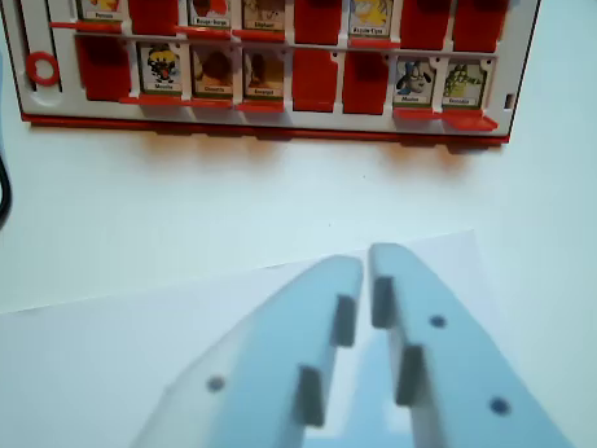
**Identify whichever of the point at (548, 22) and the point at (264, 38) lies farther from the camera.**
The point at (548, 22)

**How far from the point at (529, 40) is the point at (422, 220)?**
122 mm

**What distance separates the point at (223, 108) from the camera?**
275 mm

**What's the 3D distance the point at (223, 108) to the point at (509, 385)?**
242 mm

